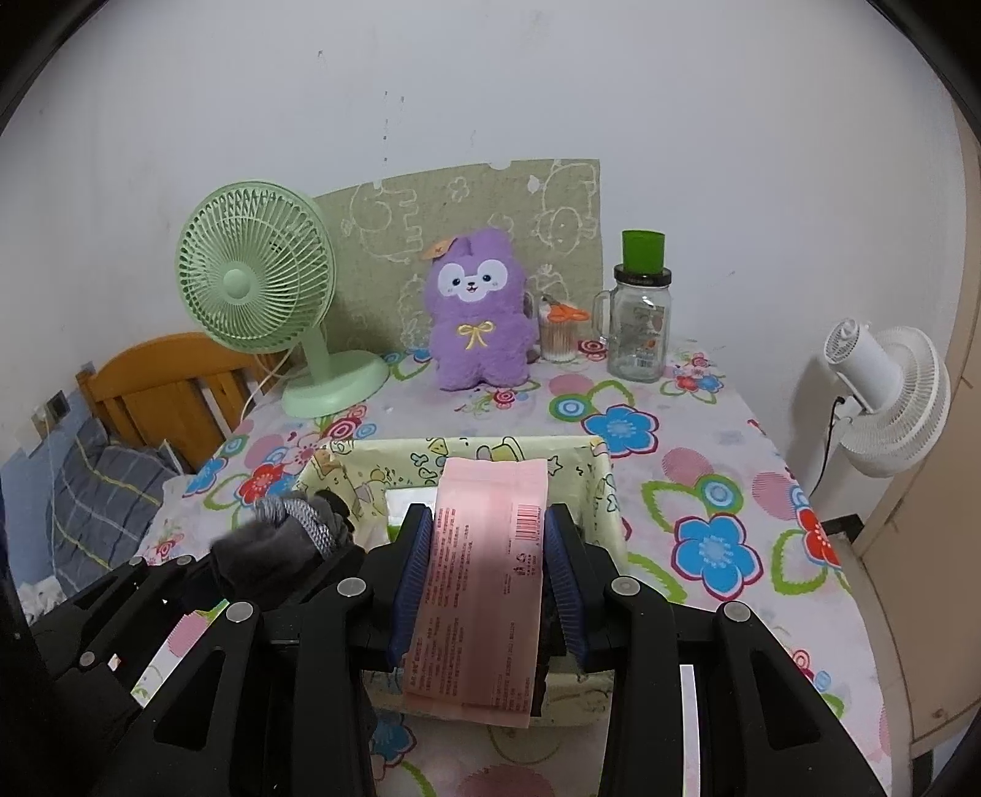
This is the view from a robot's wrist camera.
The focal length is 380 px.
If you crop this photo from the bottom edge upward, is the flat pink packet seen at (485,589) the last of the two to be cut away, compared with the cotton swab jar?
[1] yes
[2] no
[2] no
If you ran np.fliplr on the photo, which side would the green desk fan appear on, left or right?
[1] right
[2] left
[1] right
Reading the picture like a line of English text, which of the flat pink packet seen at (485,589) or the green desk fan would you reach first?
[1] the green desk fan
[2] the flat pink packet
[1] the green desk fan
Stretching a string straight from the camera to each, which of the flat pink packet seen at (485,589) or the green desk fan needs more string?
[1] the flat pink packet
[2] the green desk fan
[2] the green desk fan
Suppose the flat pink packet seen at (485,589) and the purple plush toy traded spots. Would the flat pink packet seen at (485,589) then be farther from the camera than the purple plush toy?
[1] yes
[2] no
[1] yes
